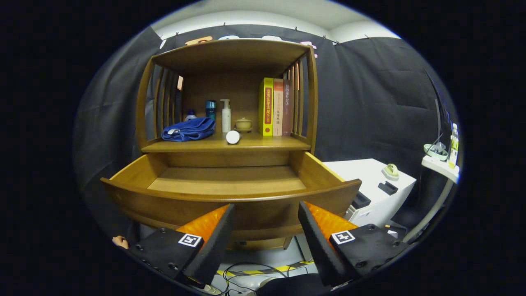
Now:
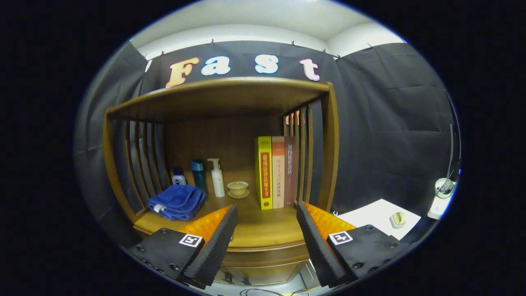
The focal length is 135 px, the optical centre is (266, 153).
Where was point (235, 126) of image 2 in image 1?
[244, 78]
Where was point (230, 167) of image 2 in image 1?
[238, 108]
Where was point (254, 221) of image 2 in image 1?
[257, 139]
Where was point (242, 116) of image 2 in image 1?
[251, 71]
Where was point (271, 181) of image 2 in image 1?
[272, 110]
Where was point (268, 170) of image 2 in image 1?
[270, 100]
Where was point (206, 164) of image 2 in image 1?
[218, 104]
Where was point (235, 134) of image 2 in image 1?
[244, 84]
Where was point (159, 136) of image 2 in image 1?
[180, 84]
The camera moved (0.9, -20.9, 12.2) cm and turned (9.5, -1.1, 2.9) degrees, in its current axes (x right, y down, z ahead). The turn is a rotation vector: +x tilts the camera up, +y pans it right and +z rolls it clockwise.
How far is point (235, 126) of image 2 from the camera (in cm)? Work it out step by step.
Same point in image 1: (244, 78)
Lens distortion: too large to triangulate
Estimated depth ≈ 54.3 cm
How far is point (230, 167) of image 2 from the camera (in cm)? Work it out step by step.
Same point in image 1: (238, 108)
Lens distortion: too large to triangulate
Estimated depth ≈ 55.4 cm
